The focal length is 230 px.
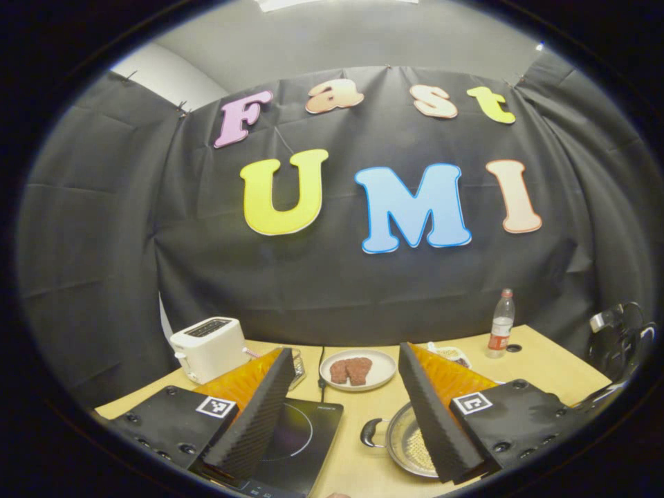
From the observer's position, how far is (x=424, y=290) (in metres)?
0.707

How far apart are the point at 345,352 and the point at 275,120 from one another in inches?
43.60

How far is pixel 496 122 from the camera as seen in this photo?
0.636 metres

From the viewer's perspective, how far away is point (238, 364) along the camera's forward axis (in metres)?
0.580

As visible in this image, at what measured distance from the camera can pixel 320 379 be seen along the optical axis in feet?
1.635

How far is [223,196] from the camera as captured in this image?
0.846m

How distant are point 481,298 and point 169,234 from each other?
1362 mm

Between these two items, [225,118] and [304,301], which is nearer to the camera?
[304,301]

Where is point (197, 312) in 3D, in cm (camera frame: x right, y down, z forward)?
(-62.5, 32.7, 84.8)

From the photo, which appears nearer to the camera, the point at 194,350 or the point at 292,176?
the point at 194,350

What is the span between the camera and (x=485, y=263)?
0.663 m

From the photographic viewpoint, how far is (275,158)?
82.5 centimetres

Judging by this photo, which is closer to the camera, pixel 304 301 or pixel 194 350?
pixel 194 350

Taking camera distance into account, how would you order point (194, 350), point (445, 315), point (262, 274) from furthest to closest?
point (262, 274) > point (445, 315) > point (194, 350)

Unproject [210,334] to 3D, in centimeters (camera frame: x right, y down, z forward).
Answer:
(-34.7, 27.2, 51.7)

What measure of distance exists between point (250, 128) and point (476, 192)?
1032 millimetres

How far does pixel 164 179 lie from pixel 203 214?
394 millimetres

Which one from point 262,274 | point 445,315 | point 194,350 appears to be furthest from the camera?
point 262,274

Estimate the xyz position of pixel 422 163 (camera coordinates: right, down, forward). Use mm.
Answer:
(337, -365, 721)

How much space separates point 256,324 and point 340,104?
1.127 meters

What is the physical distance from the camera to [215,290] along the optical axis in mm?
836

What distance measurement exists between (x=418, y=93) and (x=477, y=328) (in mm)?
1155

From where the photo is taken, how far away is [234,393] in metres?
0.082
